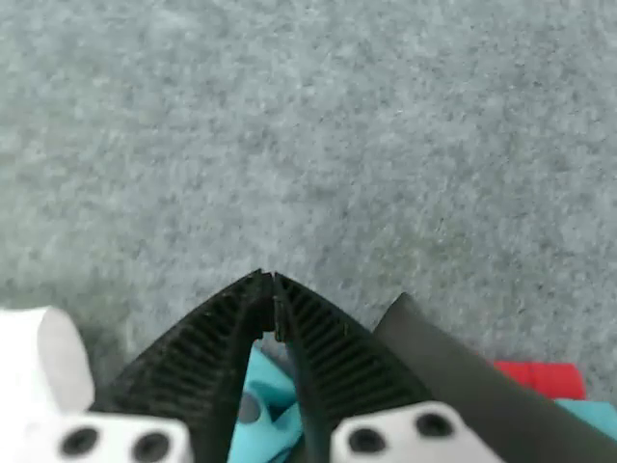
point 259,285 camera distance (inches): 4.8
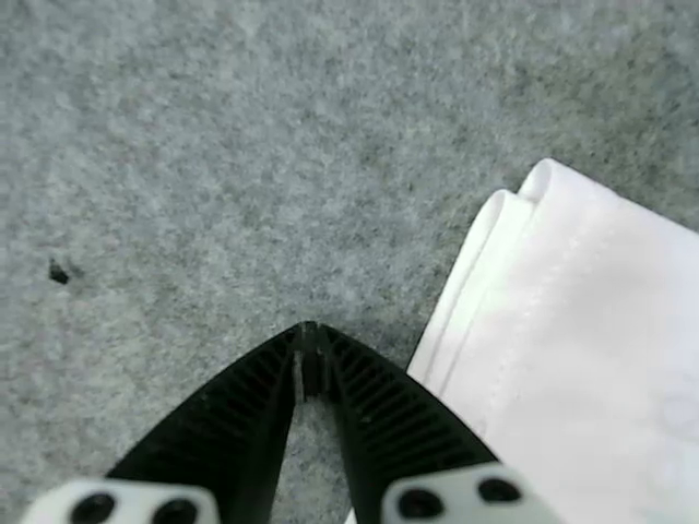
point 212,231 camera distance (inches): 4.7
